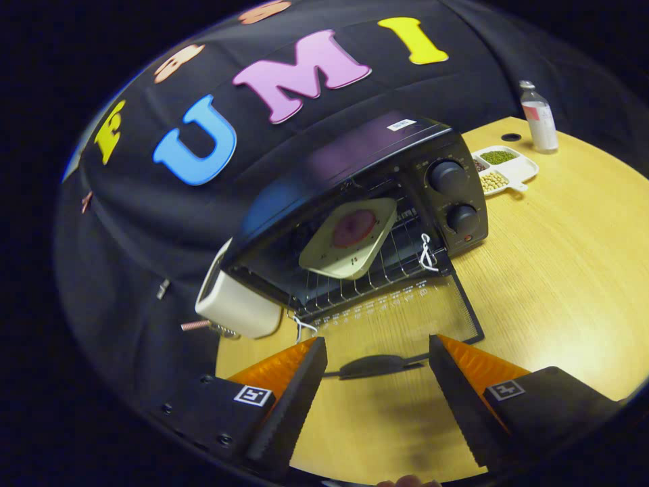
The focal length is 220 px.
quick check: the white appliance at pixel (x=235, y=305) or the spot at pixel (x=441, y=333) closer to cam?
Answer: The spot at pixel (x=441, y=333) is in front.
What is the direct line distance between the spot at pixel (x=467, y=389) and the round dark-red food at pixel (x=353, y=229) in millimeters?
Answer: That's roughly 277 mm.
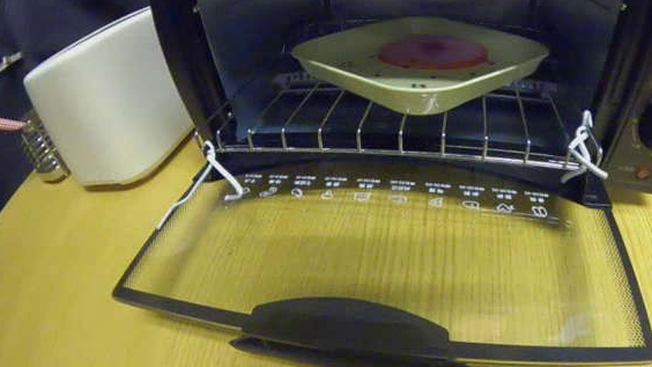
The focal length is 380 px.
quick check: the spot at pixel (x=579, y=284) or the spot at pixel (x=200, y=159) closer to cam?
Answer: The spot at pixel (x=579, y=284) is in front.
What is the direct line distance between the spot at pixel (x=404, y=50) and the cream square plate at pixel (x=420, y=70) in millimeters?
Answer: That's roughly 43 mm.
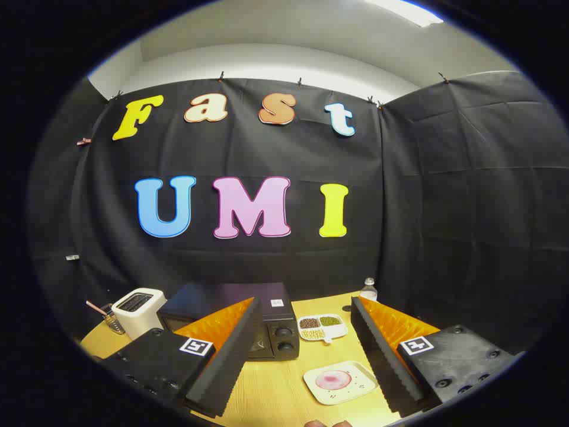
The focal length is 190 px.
quick check: the small white divided tray at pixel (x=323, y=327) or the black box-shaped toaster oven at pixel (x=271, y=323) closer to cam?
Answer: The black box-shaped toaster oven is in front.
What is the direct line distance between the black box-shaped toaster oven at pixel (x=271, y=323) and the small white divided tray at pixel (x=323, y=327) in millimeters?
Answer: That's roughly 277 mm.
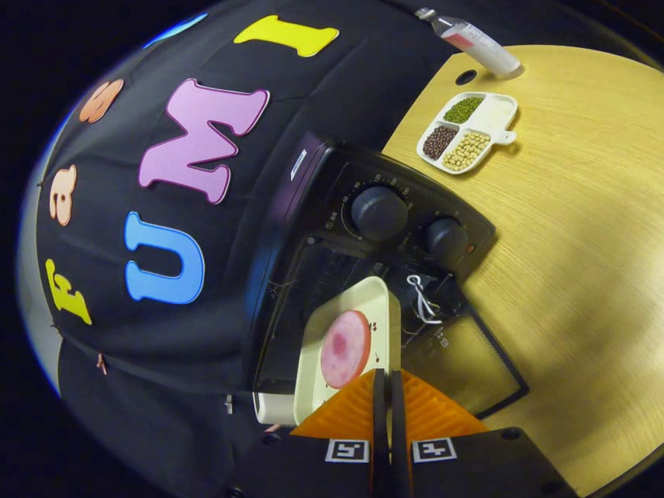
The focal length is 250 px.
quick check: the white divided dish at pixel (x=468, y=131) or the oven door at pixel (x=472, y=353) closer to cam?
Answer: The oven door is in front.
What is the direct line distance between the black toaster oven at pixel (x=355, y=245) and the spot at pixel (x=469, y=434) in millimeters?
Answer: That's roughly 151 mm.
